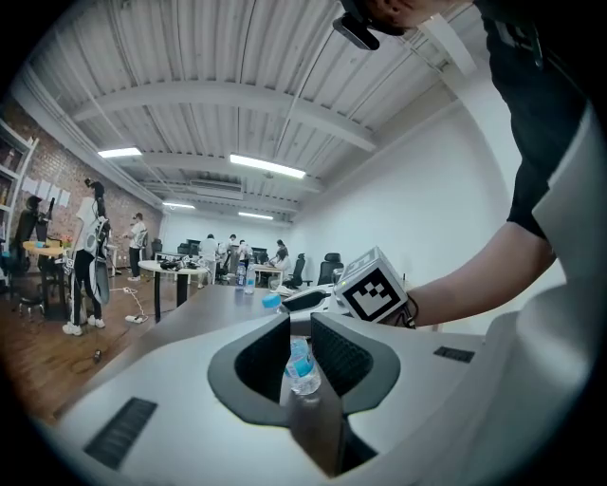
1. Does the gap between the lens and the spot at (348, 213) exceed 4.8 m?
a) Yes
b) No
b) No
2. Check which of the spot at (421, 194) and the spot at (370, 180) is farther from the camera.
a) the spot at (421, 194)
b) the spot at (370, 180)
b) the spot at (370, 180)
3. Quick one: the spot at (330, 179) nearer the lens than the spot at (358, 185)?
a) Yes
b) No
b) No
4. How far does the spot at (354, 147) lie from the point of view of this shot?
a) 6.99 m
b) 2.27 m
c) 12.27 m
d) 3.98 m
b) 2.27 m
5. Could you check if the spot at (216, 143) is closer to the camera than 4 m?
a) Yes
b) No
a) Yes
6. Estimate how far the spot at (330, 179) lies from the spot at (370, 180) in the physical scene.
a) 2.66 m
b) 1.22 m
b) 1.22 m
